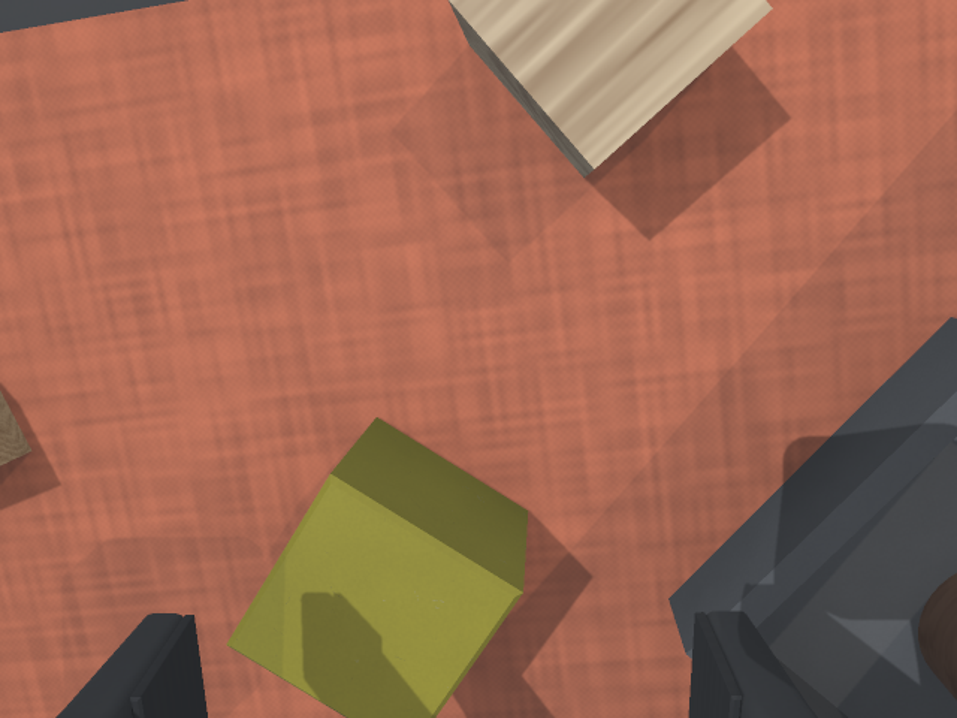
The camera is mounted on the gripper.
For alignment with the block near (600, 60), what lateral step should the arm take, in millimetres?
right by 28 mm
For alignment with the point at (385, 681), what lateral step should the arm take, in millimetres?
left by 16 mm
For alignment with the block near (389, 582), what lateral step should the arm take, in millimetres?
left by 14 mm
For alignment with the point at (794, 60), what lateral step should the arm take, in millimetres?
right by 80 mm
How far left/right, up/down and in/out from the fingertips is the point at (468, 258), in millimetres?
right by 1 mm, up by 58 mm, forward by 89 mm
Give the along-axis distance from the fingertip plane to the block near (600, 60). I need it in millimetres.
47 mm
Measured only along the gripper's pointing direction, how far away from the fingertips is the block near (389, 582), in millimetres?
36 mm
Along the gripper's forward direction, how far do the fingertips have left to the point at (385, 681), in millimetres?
34 mm
